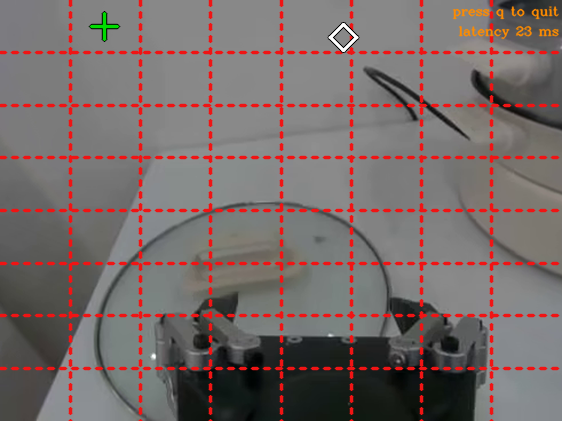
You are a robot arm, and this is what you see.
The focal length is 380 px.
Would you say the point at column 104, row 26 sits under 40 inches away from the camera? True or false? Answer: true
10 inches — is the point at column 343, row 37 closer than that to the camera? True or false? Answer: false
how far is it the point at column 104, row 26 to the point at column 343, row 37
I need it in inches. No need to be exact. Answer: 13
